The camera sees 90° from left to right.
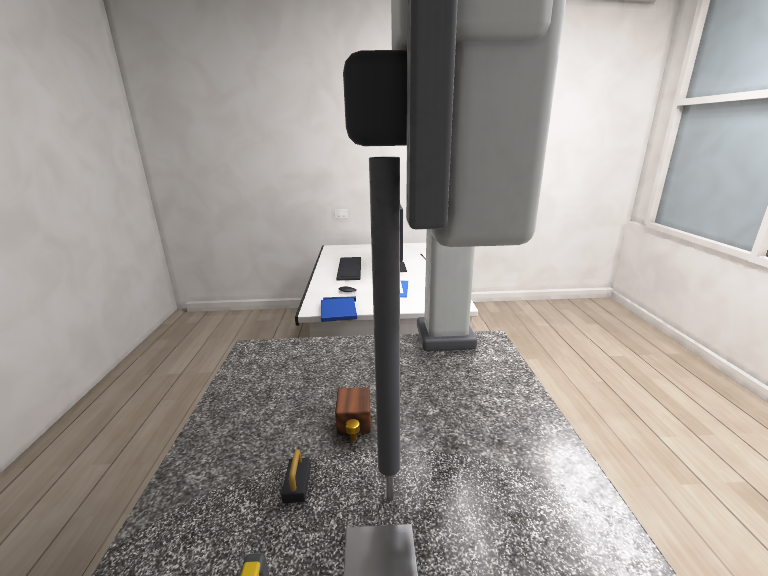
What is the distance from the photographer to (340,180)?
3764mm

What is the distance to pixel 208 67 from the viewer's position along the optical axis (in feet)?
11.006

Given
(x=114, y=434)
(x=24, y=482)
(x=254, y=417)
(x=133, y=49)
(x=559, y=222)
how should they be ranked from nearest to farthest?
(x=254, y=417)
(x=24, y=482)
(x=114, y=434)
(x=133, y=49)
(x=559, y=222)

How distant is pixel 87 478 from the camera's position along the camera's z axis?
6.925 ft

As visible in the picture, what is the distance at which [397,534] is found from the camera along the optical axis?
90.1 cm

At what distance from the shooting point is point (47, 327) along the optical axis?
8.199ft

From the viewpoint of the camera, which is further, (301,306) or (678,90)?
(678,90)

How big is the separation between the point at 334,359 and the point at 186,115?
3086mm

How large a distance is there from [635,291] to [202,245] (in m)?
4.482

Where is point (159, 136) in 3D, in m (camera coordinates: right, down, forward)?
(-2.083, -1.406, 3.542)

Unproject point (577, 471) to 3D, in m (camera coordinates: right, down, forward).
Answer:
(0.544, 0.516, 1.073)

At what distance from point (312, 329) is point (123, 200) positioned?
2317 millimetres

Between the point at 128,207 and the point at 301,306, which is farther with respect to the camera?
the point at 128,207

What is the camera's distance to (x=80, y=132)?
9.335 ft

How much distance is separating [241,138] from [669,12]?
3991 mm

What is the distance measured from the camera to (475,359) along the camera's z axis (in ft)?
5.288

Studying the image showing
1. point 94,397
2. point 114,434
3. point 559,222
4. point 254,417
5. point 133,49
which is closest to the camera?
point 254,417

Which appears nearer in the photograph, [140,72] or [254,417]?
[254,417]

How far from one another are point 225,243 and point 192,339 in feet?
3.377

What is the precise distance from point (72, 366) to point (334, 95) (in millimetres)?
3003

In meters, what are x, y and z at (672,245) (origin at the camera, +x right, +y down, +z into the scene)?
(2.588, -0.381, 3.424)

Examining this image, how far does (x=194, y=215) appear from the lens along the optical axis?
12.546 feet

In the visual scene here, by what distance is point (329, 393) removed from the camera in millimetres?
1416
